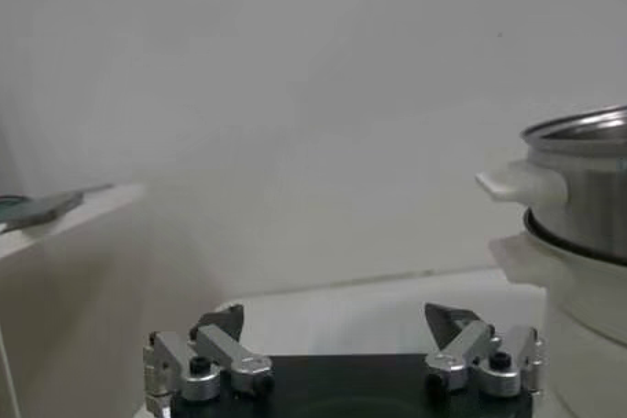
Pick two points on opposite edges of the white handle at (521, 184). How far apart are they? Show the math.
Physical span ≈ 5.8 cm
Opposite edges: (479, 184), (565, 184)
Span in the image = 565 − 479 = 86 px
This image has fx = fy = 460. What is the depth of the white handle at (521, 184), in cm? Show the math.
Distance = focal length × physical span ÷ span in the image = 460 × 5.8 ÷ 86 = 31.0 cm
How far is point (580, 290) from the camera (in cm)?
29.3
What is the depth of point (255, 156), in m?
0.694
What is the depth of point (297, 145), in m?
0.681
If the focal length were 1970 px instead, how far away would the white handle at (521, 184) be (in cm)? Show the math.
Distance = focal length × physical span ÷ span in the image = 1970 × 5.8 ÷ 86 = 132.9 cm
